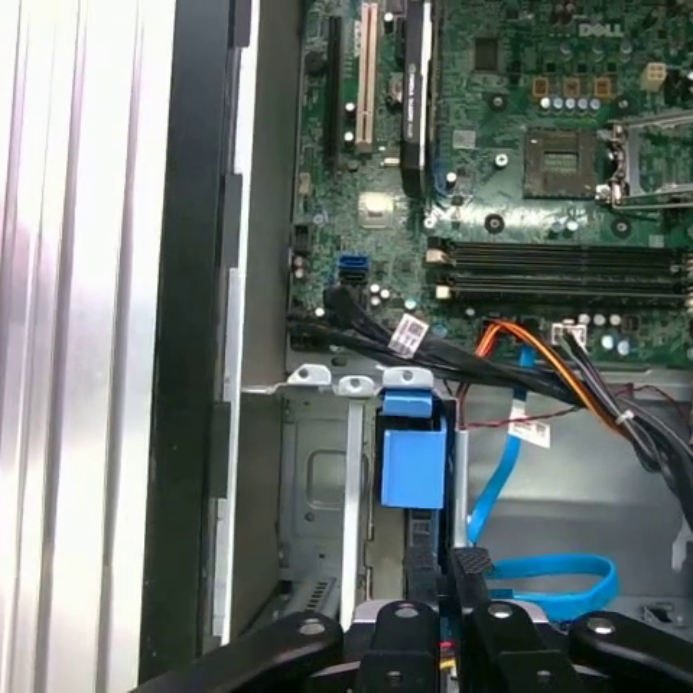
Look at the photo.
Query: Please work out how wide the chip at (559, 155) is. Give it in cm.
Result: about 4.1cm
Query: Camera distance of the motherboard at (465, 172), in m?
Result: about 0.343m
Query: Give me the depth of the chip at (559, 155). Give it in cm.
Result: about 34.1cm
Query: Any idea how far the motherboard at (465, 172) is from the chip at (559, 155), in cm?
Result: about 5.7cm
